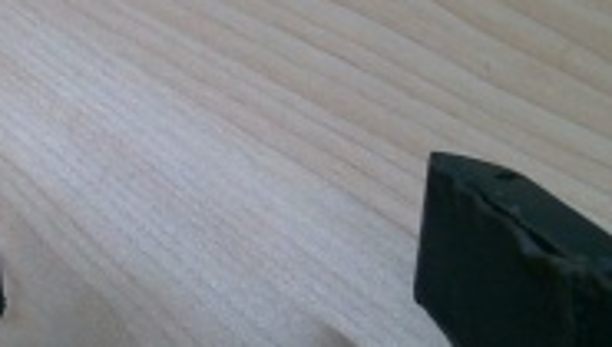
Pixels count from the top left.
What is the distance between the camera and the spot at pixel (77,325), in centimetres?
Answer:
11.0 centimetres
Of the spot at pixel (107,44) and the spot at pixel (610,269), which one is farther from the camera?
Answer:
the spot at pixel (107,44)
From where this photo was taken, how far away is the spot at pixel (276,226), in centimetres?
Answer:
13.0 centimetres
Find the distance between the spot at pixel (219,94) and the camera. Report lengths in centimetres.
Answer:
14.4 centimetres
